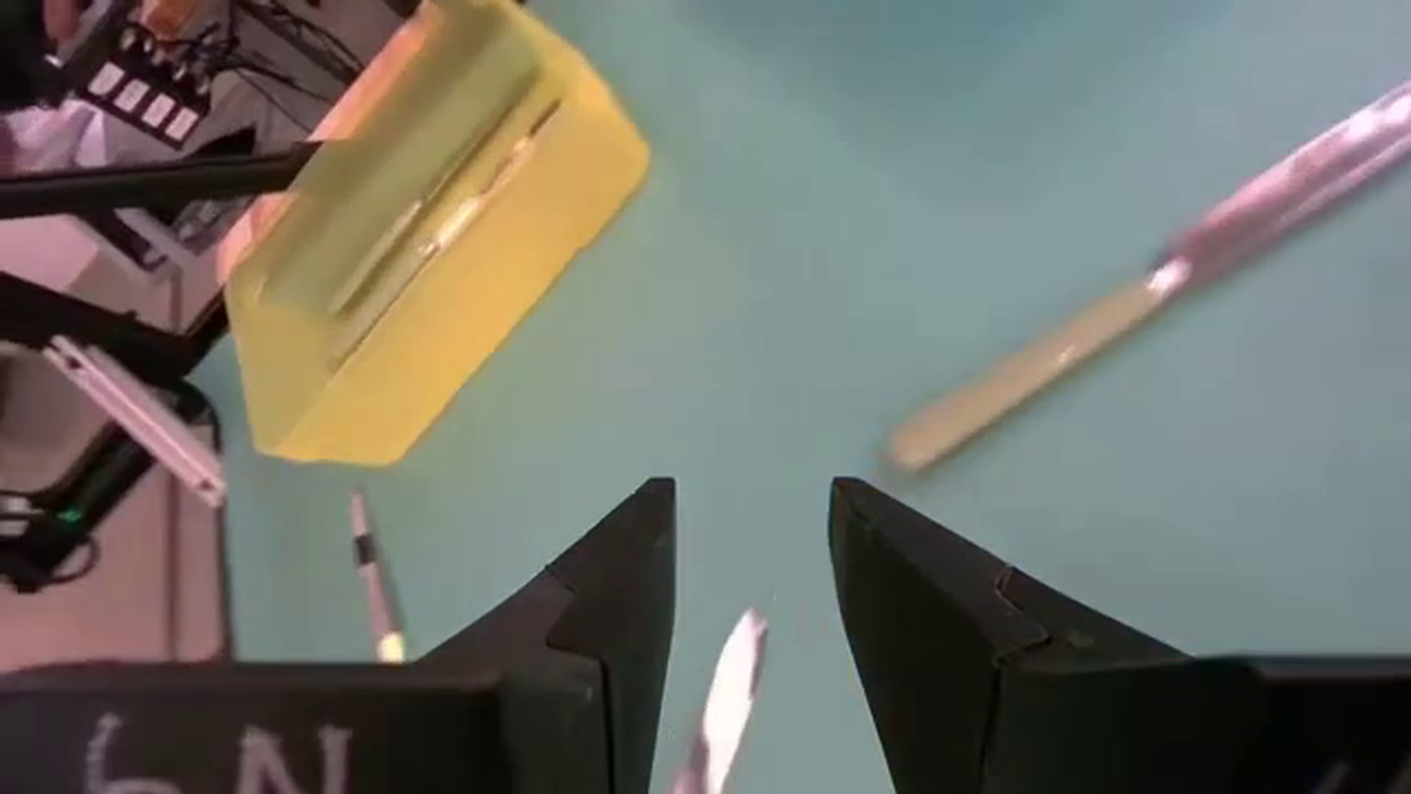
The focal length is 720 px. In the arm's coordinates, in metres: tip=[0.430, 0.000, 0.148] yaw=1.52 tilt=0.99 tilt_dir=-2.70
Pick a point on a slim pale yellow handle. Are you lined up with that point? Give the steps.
Slim pale yellow handle: at (973, 406)
Spot straight below the gripper: (1011, 634)
Offset right in the picture ~ 0.002 m
Offset up in the picture ~ 0.072 m
Picture right, in the arm's axes = (cos(yaw), sin(yaw)) = (cos(1.52), sin(1.52)) = (0.051, 0.999)
Picture up, in the arm's axes = (-sin(yaw), cos(yaw)) = (-0.999, 0.051)
Move = offset right * picture right + offset up * picture up = 0.002 * (0.051, 0.999) + 0.072 * (-0.999, 0.051) = (-0.072, 0.006) m
Goal = tip + move = (0.430, 0.000) + (-0.072, 0.006) = (0.358, 0.006) m
Distance to move = sqrt((-0.072)**2 + 0.006**2) = 0.072 m
Lined up (within 0.02 m)? 0.072 >= 0.02, so no
